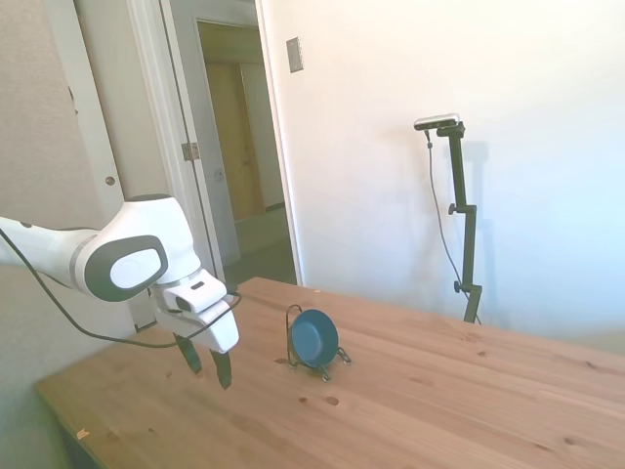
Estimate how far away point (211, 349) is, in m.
0.634
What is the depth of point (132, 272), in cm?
52.0
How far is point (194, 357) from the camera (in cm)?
72.0
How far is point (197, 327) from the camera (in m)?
0.620
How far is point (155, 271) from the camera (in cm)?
54.4
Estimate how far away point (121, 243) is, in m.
0.515
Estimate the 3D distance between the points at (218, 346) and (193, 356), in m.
0.152
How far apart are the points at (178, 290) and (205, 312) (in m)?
0.055
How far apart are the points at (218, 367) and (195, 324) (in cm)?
8.7
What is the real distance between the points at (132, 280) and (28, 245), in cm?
15.3
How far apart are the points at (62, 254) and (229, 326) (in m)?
0.262
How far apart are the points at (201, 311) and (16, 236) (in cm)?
26.3
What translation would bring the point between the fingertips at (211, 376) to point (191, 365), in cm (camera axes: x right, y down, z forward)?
-4.0, -1.5, 1.3
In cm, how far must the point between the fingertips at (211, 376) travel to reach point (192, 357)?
5.1
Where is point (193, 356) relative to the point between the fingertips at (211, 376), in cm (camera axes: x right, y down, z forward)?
-3.7, -3.3, 1.5
